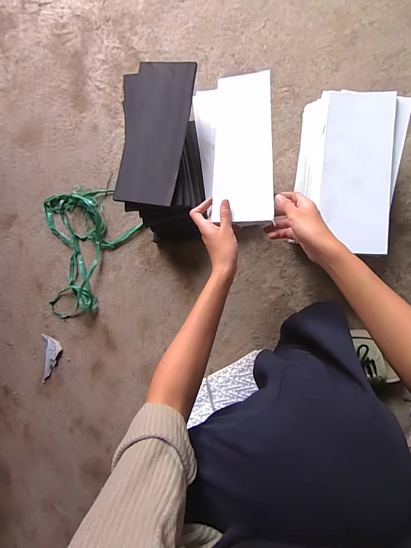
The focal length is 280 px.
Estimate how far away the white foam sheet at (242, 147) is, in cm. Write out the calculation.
Edge pixels: (243, 75), (242, 223)
Real size ≈ 25.4 cm
Size in the image = √((243 - 242)² + (223 - 75)²) = 148 px
Depth = focal length × real size / size in the image = 280 × 25.4 / 148 = 48.1 cm
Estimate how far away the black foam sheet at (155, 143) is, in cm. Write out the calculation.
Edge pixels: (161, 61), (142, 204)
Real size ≈ 27.7 cm
Size in the image = √((161 - 142)² + (204 - 61)²) = 144 px
Depth = focal length × real size / size in the image = 280 × 27.7 / 144 = 53.9 cm
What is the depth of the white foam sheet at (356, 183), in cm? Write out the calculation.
Edge pixels: (363, 92), (353, 253)
Real size ≈ 28.2 cm
Size in the image = √((363 - 353)² + (253 - 92)²) = 161 px
Depth = focal length × real size / size in the image = 280 × 28.2 / 161 = 49.0 cm
